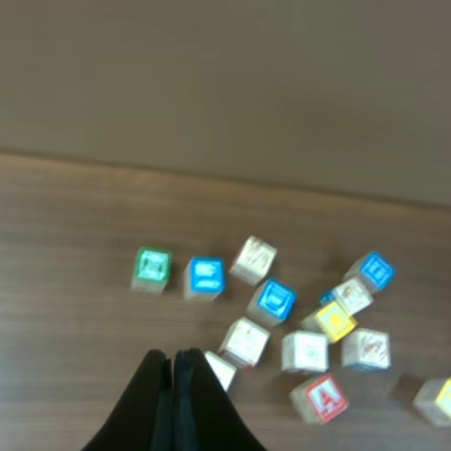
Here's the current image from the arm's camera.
[request] What's the grasp width for the bird cube at [320, 401] in inches?
[reply] 1.7
[request] What depth does the camera see the bird cube at [320, 401] at in inches?
[reply] 13.5
